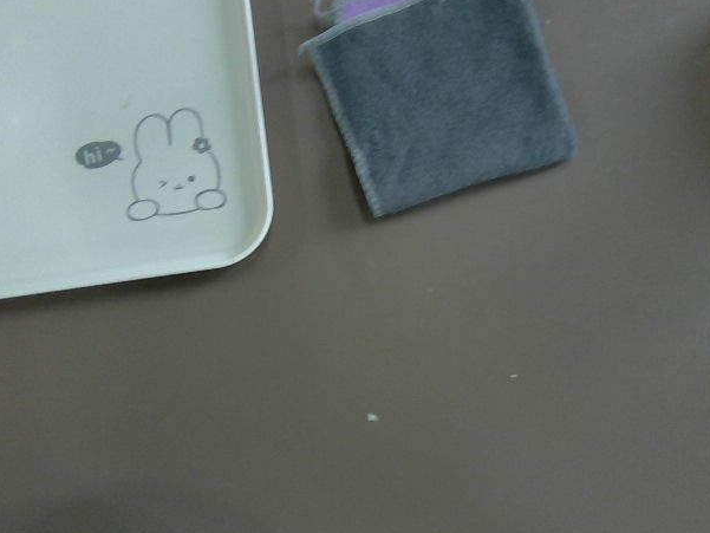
Tell me the distance between the camera and the point at x=529, y=413. Report lengths in metres.
0.311
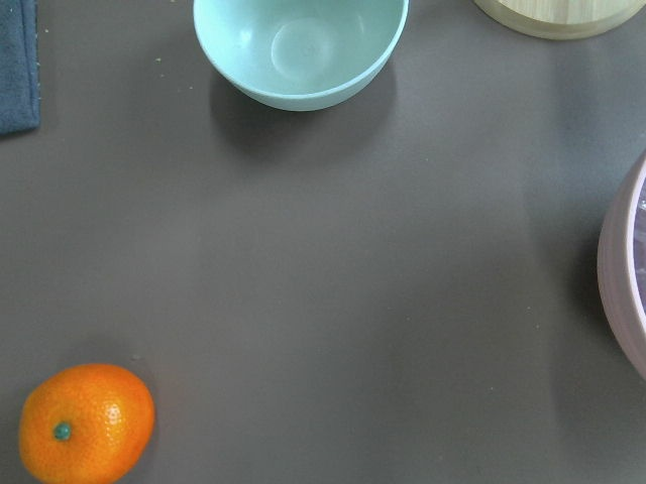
Tell me the distance between the camera and the point at x=256, y=184. Report lengths in metres.
0.333
